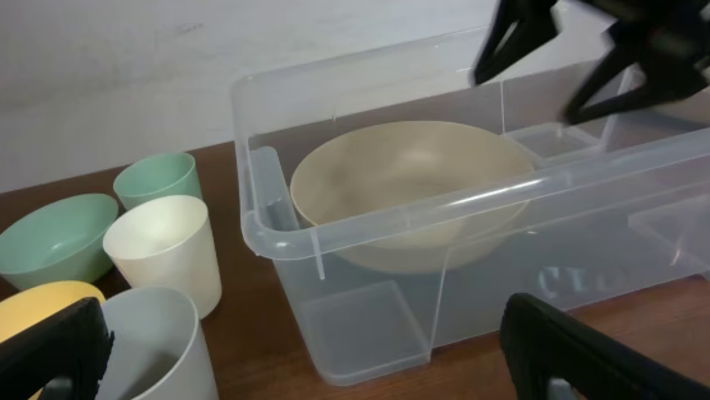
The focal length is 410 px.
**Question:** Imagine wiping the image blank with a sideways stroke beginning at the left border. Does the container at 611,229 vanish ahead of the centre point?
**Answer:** No.

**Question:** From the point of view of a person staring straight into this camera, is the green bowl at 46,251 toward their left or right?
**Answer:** Right.

